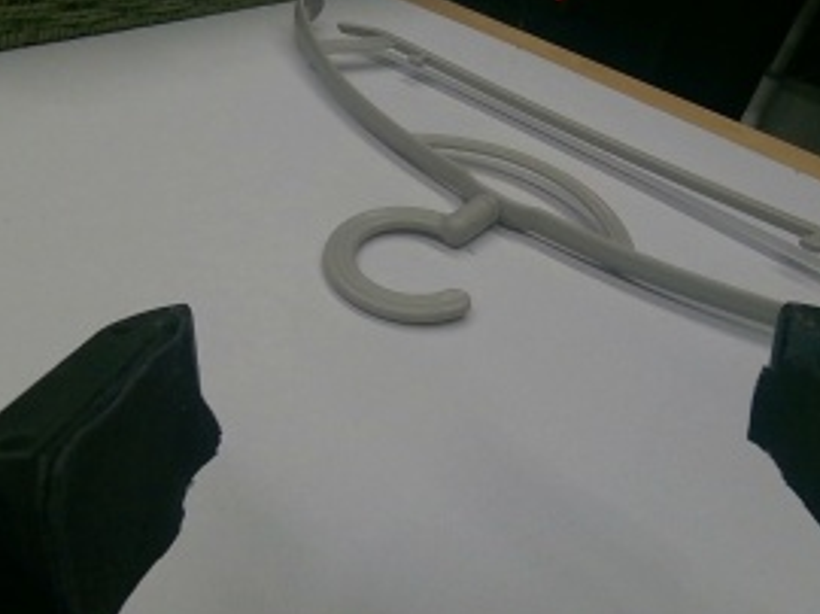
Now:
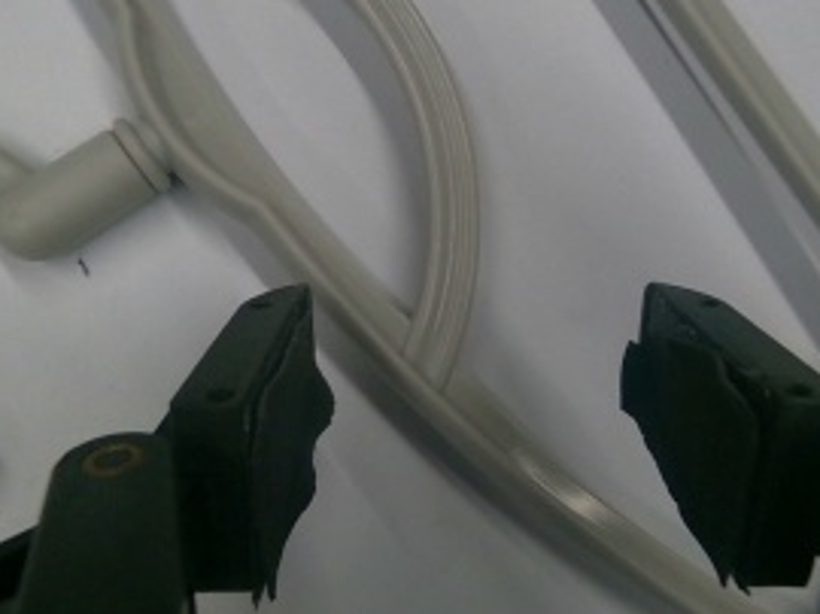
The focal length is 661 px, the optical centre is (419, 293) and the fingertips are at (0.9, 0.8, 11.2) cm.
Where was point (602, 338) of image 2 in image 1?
[684, 255]
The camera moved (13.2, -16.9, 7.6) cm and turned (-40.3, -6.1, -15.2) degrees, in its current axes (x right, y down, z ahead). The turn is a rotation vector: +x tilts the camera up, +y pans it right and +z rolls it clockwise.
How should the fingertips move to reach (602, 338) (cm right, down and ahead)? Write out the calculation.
Match in image 1: (684, 255)
Lens distortion: small
With the camera's turn undone = (684, 255) rotated by (40.3, 6.1, 15.2) degrees = (955, -218)
Disparity in y = -218 − 338 = -556 px
Pixels from centre = -218 − 293 = -511 px
Depth = (focal length × move down − pixels from centre × move ahead) / disparity = (661 × (-16.9) − (-511) × 7.6) / (-556) = (-11170.9 − (-3883.6)) / (-556) = -7287.3 / (-556) = 13.1 cm
Right of the camera = (x − centre x) × depth / focal length = (602 − 419) × 13.1 / 661 = 3.6 cm
Down from the camera = (y − centre y) × depth / focal length = (338 − 293) × 13.1 / 661 = 0.9 cm
From the fingertips = (right, down, depth) − fingertips = (3.6, 0.9, 13.1) − (0.9, 0.8, 11.2) = (2.7, 0.1, 1.9) cm
If I closed now, would that point be between the fingertips? no
